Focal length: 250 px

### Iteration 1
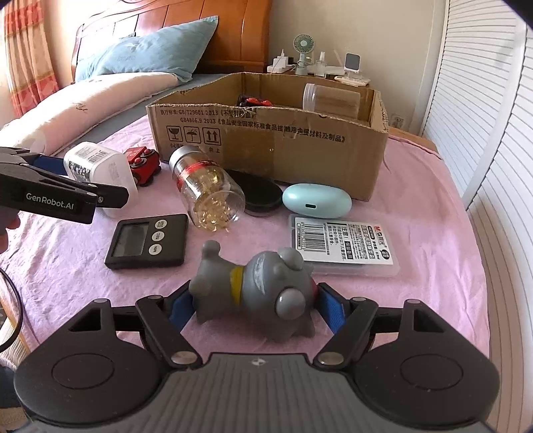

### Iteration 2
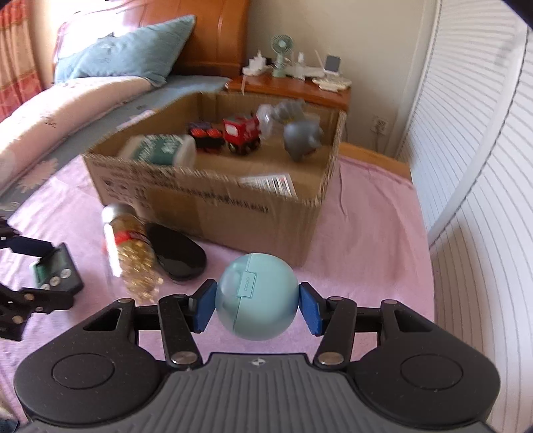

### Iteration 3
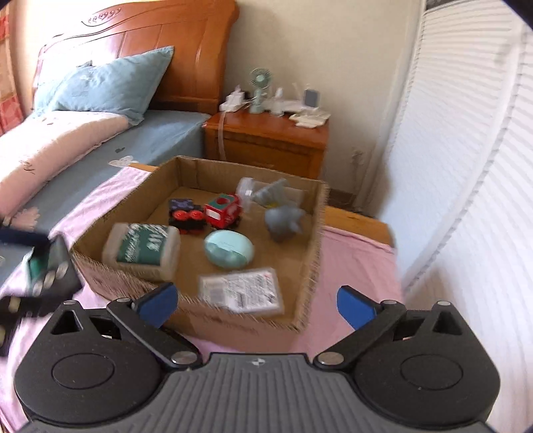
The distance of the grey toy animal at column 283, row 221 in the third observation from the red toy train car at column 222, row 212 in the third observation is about 3.0 inches.
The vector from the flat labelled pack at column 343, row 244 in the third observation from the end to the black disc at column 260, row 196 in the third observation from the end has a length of 3.3 inches.
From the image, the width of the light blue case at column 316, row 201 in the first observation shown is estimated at 1.0 inches.
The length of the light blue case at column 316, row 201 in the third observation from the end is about 2.3 inches.
